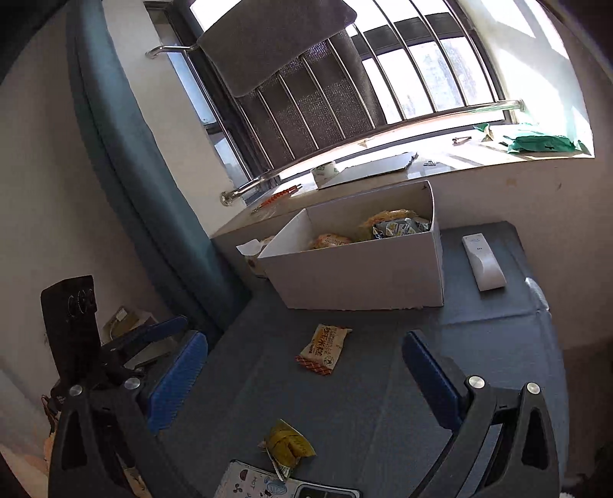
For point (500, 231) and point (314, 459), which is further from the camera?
point (500, 231)

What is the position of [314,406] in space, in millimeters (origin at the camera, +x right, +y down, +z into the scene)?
(16, 172, 251)

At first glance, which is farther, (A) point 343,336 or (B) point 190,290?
(B) point 190,290

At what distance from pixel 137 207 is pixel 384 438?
32.85 inches

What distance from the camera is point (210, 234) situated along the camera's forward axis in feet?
2.82

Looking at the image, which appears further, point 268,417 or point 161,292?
point 161,292

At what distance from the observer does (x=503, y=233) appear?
1.070ft

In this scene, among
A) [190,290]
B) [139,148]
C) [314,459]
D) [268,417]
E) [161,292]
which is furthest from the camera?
[161,292]

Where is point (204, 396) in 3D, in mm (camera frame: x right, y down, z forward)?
(-165, 223, 331)

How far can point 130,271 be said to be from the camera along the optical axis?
91.9cm

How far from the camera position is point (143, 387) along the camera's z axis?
0.200 feet

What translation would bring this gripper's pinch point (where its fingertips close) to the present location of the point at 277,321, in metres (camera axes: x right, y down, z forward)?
(-0.046, 0.069, 0.303)

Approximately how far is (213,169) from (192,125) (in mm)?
229

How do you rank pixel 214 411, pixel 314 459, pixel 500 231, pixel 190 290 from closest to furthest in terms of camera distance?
pixel 314 459 < pixel 214 411 < pixel 500 231 < pixel 190 290

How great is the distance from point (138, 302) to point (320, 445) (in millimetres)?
1105

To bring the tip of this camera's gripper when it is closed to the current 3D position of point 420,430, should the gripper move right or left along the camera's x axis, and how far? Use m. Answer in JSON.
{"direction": "right", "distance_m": 0.116}

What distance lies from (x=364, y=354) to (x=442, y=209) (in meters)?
0.34

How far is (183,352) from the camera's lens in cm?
8.4

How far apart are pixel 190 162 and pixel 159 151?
18.5 cm

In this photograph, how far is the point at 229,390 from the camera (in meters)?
0.33

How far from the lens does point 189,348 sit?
0.291 feet

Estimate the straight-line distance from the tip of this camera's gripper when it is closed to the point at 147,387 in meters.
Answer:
0.09

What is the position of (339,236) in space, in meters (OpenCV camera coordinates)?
(0.084, -0.062, 0.520)

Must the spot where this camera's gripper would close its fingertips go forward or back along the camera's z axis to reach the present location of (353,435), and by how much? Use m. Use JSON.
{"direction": "forward", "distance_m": 0.069}

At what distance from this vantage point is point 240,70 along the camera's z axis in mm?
728

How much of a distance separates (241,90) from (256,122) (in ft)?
0.57

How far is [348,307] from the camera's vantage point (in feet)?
1.21
